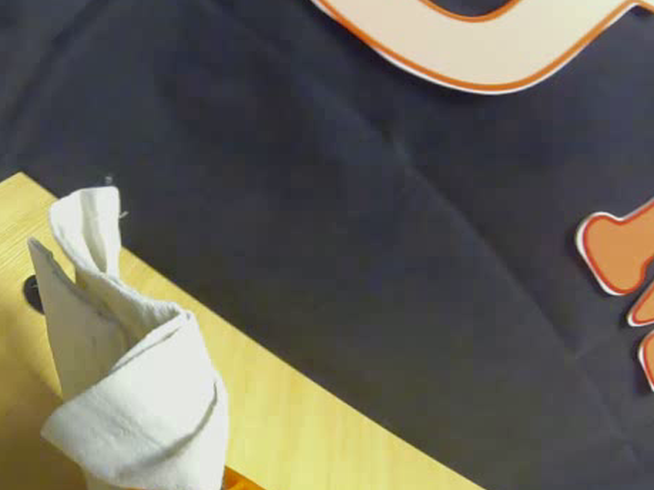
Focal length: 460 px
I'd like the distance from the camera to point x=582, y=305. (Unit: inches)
Approximately 19.9 in.

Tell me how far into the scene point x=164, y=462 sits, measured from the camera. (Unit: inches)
The camera is 4.2 in from point x=164, y=462.

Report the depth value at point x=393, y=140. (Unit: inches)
About 17.4 in.

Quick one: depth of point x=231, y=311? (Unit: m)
0.599 m.

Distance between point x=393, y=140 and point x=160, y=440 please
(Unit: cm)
Roughly 39.4 cm.

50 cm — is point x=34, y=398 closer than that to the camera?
Yes.

